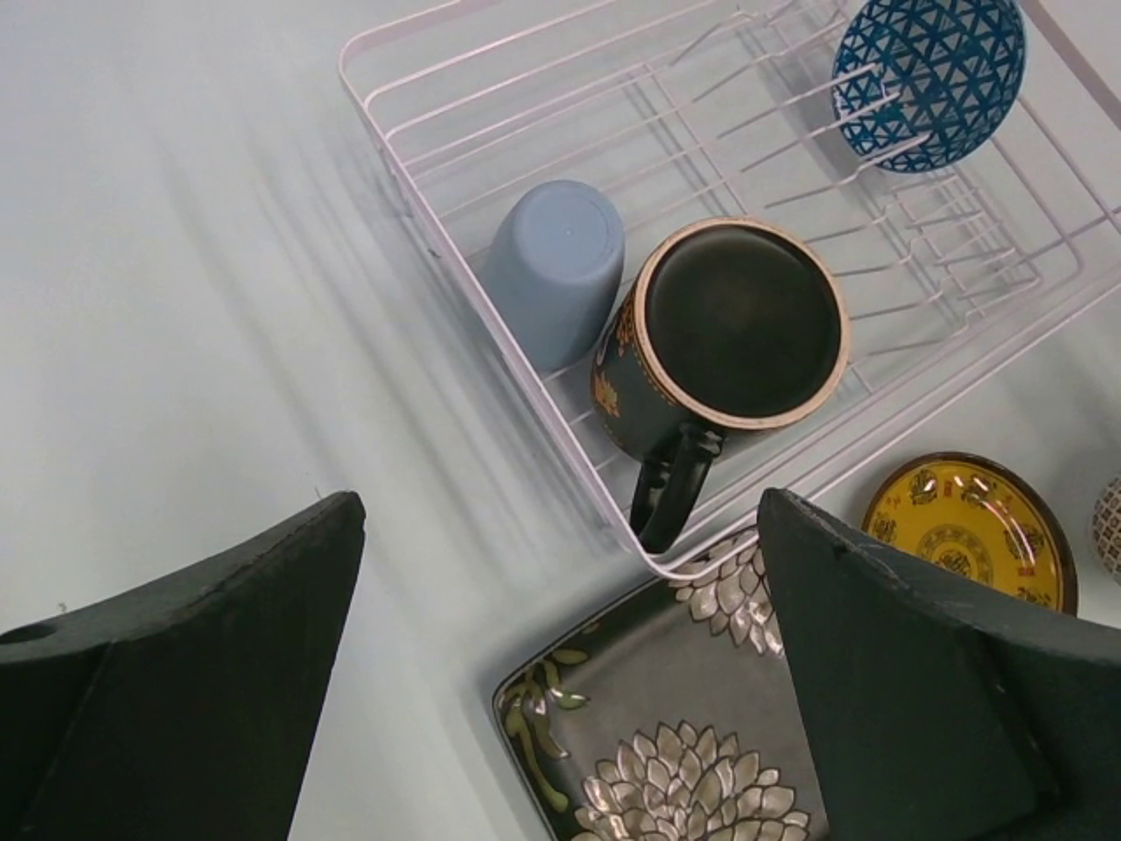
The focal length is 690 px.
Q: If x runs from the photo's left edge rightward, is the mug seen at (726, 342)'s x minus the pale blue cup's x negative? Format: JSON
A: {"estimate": "no"}
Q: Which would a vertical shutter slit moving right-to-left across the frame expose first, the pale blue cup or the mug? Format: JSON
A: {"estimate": "the mug"}
